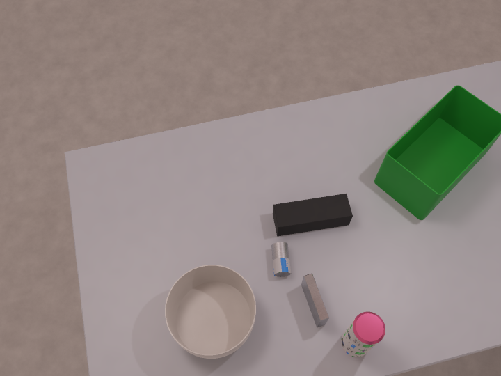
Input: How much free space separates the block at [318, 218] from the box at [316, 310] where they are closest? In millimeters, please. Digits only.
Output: 104
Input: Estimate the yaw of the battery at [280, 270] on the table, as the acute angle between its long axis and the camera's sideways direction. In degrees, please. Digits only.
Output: 86
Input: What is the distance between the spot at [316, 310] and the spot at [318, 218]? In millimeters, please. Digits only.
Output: 186
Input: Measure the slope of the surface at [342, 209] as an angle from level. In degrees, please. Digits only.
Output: 0
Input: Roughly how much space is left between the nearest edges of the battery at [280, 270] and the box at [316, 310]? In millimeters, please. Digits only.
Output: 26
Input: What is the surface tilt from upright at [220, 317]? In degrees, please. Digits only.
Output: 90
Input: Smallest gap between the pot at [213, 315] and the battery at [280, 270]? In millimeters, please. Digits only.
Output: 64
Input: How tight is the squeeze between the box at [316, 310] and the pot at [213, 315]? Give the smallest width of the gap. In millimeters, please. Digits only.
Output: 100
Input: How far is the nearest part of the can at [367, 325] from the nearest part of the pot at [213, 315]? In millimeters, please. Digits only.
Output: 161
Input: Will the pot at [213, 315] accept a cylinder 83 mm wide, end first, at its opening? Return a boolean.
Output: true
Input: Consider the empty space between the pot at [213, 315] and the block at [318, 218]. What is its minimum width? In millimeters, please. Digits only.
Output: 127
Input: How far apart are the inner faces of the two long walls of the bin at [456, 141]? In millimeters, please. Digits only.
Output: 126
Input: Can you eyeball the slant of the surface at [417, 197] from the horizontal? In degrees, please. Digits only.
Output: 90
